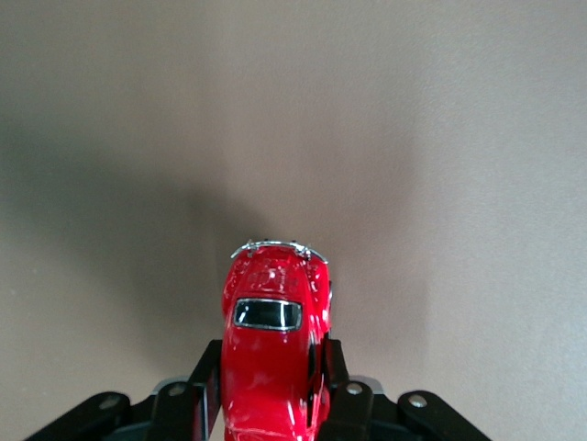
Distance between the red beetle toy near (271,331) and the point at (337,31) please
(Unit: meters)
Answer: 0.117 m
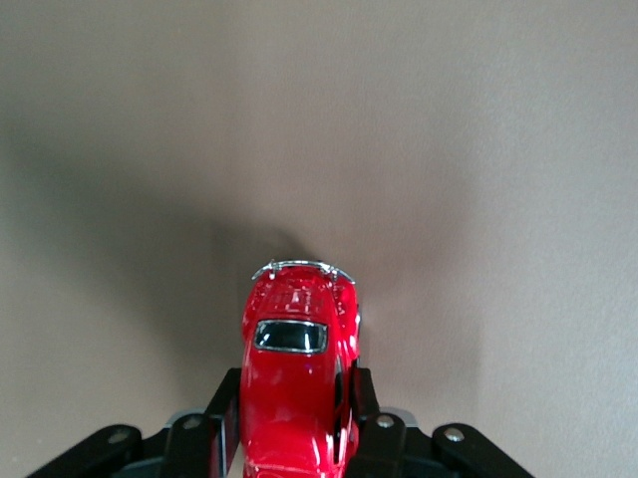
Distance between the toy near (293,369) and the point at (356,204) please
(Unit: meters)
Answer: 0.065 m
